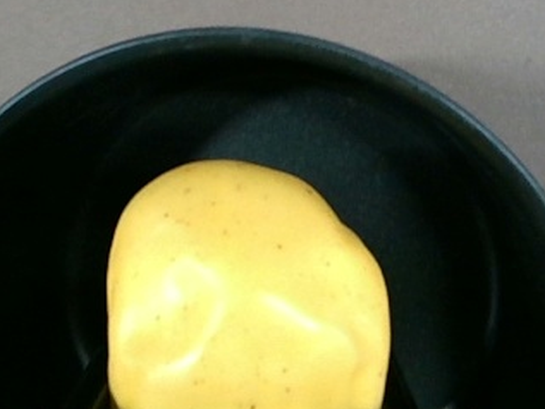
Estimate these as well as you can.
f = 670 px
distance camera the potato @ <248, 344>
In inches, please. The camera is 4.5 inches from the potato @ <248, 344>.
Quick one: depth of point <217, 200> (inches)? 4.7 inches.
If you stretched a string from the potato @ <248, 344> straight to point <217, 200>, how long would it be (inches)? That's roughly 1.0 inches.
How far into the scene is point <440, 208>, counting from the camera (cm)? About 21.5 centimeters.
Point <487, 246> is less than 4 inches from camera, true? no
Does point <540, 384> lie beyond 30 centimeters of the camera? no
